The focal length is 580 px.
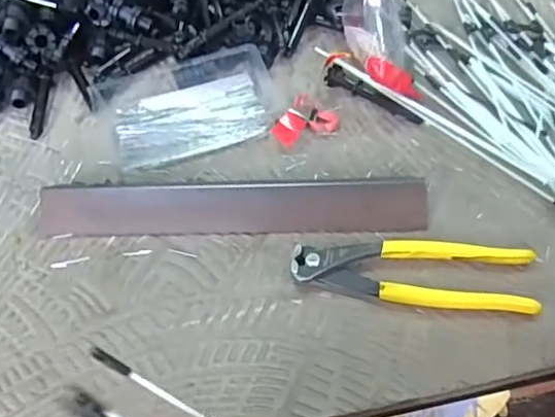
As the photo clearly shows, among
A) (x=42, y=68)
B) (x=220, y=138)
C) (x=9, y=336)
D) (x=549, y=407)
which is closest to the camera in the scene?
(x=9, y=336)

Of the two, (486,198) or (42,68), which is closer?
(486,198)

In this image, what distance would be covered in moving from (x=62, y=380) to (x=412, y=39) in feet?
1.315

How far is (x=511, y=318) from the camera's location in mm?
371

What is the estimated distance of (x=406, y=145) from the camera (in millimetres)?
475

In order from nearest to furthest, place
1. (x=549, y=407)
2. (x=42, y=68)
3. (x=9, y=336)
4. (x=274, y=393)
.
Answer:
(x=274, y=393) → (x=9, y=336) → (x=42, y=68) → (x=549, y=407)

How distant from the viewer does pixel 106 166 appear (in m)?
0.492

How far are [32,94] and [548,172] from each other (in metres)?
0.446

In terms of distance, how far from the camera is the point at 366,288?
399mm

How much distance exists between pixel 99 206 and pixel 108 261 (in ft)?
0.138

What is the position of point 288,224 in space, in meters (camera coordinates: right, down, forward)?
(0.009, 0.012, 0.435)

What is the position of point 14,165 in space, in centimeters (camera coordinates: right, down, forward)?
(-21.6, -3.6, 51.0)

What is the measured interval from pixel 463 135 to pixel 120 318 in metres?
0.298

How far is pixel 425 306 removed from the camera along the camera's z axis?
1.253 ft

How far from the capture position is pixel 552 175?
1.409 ft

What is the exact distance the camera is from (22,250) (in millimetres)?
455

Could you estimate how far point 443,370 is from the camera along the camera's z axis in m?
0.360

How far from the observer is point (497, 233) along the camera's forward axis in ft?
1.364

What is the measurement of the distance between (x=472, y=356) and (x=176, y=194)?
0.237 m

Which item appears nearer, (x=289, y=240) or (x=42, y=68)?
(x=289, y=240)

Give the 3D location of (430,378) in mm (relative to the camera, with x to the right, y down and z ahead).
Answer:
(95, 105, 356)

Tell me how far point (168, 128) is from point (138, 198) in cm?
9.1

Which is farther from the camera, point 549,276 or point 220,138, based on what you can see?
point 220,138
